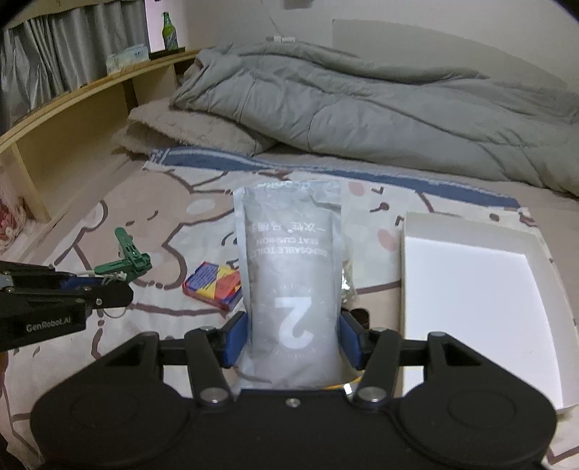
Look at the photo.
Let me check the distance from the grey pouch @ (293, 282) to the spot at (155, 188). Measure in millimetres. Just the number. 571
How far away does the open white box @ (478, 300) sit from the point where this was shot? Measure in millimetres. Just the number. 320
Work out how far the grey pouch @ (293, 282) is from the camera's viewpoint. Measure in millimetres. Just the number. 132
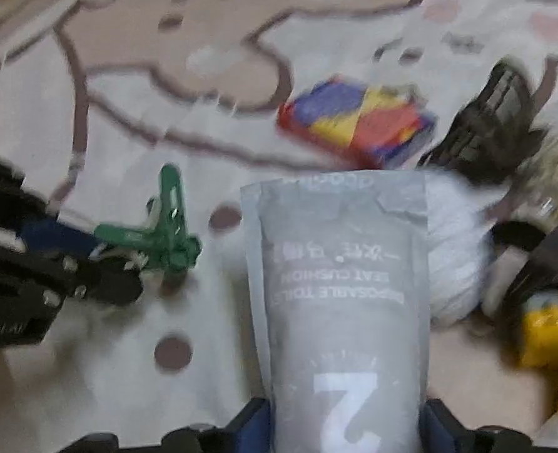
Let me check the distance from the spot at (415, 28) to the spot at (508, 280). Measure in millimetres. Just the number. 270
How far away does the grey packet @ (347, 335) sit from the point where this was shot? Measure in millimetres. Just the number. 131
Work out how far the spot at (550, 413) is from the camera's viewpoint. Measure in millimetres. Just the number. 175
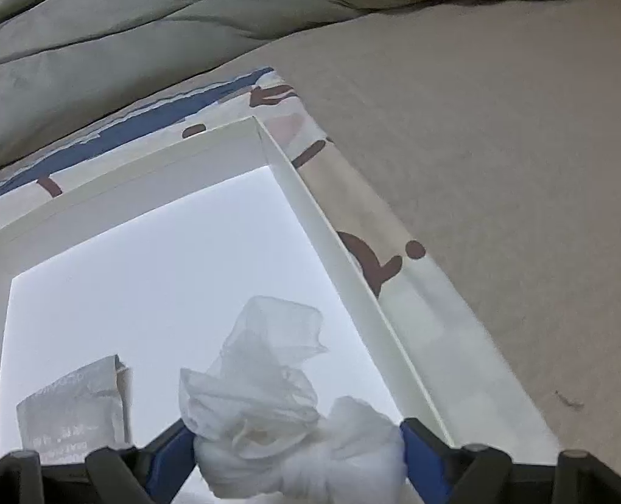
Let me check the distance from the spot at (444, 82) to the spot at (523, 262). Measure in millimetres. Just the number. 271
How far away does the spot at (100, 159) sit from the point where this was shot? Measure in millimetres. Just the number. 440
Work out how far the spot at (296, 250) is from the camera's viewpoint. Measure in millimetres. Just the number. 311
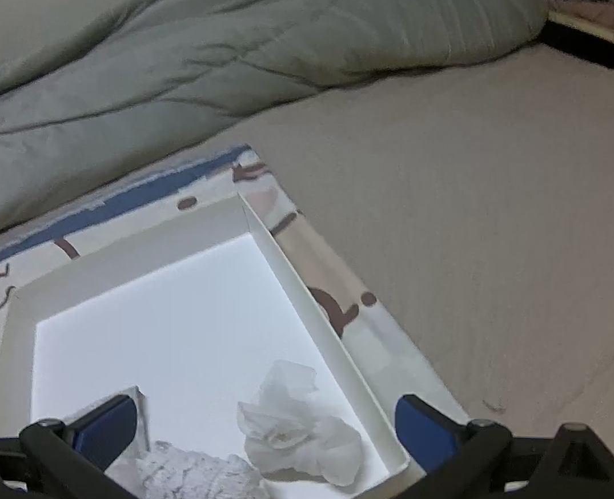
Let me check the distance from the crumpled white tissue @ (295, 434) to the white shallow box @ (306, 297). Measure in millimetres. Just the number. 107
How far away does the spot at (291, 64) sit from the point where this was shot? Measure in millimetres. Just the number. 695
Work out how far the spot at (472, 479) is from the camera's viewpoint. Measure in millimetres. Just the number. 64
